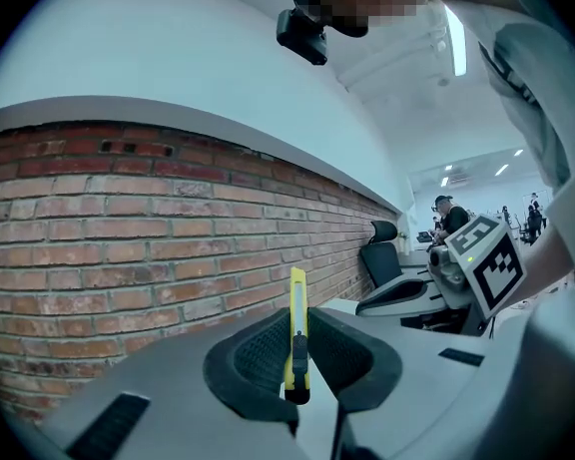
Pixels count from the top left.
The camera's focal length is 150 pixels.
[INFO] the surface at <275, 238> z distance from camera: 608 mm.
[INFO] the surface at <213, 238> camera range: 454 mm.
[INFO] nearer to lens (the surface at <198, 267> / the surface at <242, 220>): The surface at <198, 267>.
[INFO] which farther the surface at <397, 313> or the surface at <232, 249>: The surface at <232, 249>.
